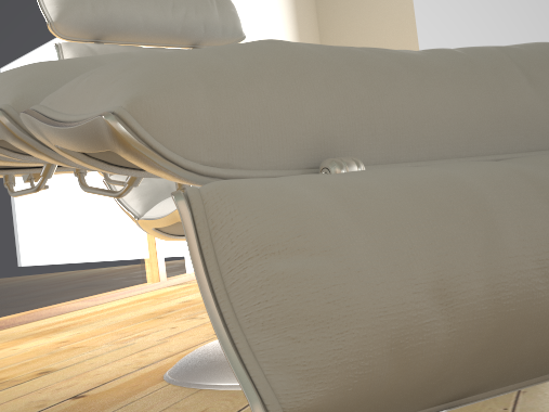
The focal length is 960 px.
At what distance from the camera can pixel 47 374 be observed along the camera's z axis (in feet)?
6.65

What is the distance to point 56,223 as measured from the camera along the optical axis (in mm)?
3683

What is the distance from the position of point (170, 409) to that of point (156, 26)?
0.91 m

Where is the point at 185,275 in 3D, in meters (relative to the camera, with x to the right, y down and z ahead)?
(-0.44, 0.35, 4.76)

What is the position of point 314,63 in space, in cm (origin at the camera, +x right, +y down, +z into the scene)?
(2, -9, 60)

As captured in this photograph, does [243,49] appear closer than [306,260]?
No

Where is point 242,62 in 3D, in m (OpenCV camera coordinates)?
(-0.02, -0.09, 0.57)

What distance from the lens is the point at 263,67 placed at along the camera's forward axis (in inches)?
22.5

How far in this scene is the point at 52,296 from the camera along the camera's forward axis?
360cm

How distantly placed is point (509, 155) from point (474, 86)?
0.18 ft

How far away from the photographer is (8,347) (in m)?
2.64

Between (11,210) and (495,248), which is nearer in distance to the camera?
(495,248)

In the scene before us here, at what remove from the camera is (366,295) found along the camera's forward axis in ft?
1.42

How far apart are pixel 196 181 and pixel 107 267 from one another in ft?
11.8

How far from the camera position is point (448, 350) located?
1.51 ft

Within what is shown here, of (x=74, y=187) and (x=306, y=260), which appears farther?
(x=74, y=187)

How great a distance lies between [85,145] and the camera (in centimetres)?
54

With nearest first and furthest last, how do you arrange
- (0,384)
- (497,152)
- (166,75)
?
(166,75), (497,152), (0,384)

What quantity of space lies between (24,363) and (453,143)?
1797mm

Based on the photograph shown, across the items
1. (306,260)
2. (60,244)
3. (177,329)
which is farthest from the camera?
(60,244)

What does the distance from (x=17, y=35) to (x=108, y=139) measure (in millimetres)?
3229

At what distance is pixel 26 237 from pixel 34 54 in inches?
28.7

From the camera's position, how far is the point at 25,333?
118 inches
